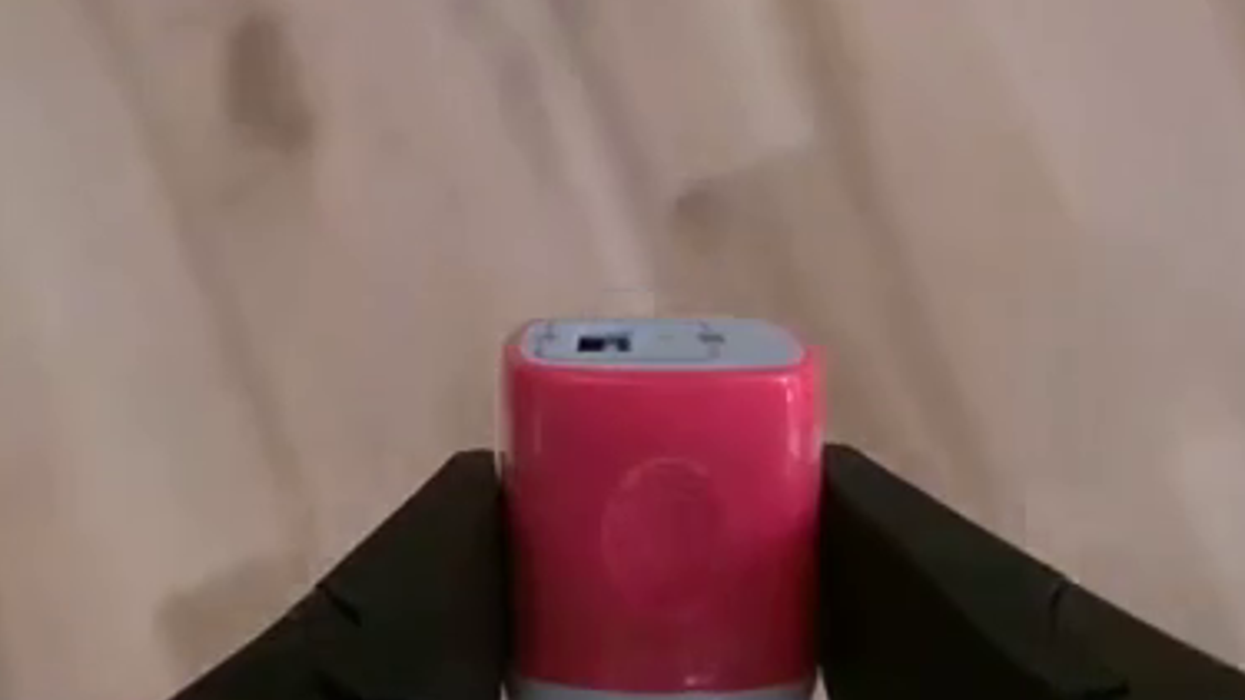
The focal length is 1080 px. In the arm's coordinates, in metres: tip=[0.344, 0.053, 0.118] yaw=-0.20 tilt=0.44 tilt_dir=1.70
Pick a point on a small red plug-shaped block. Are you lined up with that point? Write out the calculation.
Small red plug-shaped block: at (665, 515)
Going straight down, the gripper lands at: (679, 493)
Offset right in the image ~ 0.000 m
Offset up in the image ~ 0.000 m
Image right, in the arm's axes = (cos(yaw), sin(yaw)) = (cos(-0.20), sin(-0.20)) = (0.980, -0.199)
Image up, in the arm's axes = (-sin(yaw), cos(yaw)) = (0.199, 0.980)
Move = offset right * image right + offset up * image up = 0.000 * (0.980, -0.199) + 0.000 * (0.199, 0.980) = (0.000, 0.000) m
Target = tip + move = (0.344, 0.053) + (0.000, 0.000) = (0.344, 0.053) m
Distance to move = sqrt(0.000**2 + 0.000**2) = 0.000 m
Lined up (within 0.02 m)? 0.000 < 0.02, so yes
